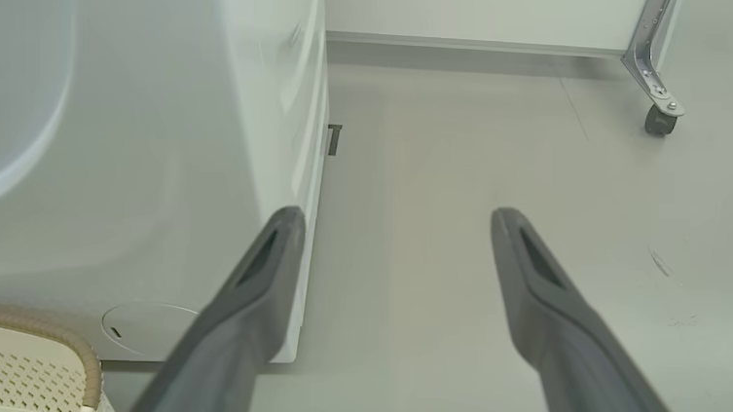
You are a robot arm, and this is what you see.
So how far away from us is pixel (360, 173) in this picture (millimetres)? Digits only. 692
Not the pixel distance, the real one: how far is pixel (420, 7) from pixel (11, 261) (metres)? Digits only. 0.679
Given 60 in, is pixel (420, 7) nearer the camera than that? Yes
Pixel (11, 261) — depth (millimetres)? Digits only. 341
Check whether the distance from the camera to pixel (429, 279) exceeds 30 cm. Yes
